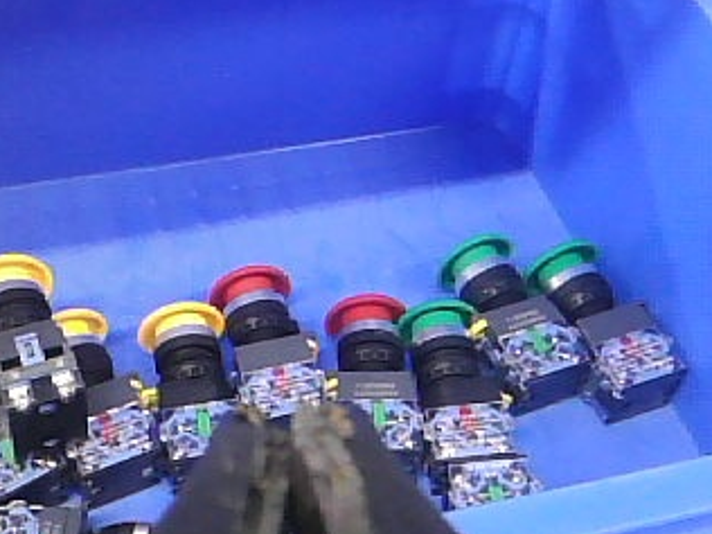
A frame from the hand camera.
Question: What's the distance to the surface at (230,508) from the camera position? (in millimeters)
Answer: 92mm

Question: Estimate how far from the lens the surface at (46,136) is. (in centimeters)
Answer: 53cm

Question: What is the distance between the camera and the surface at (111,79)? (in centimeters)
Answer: 51cm

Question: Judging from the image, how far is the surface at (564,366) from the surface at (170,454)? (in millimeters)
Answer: 168mm

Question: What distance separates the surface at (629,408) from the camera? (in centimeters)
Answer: 49cm

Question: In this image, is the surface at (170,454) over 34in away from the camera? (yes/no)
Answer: no

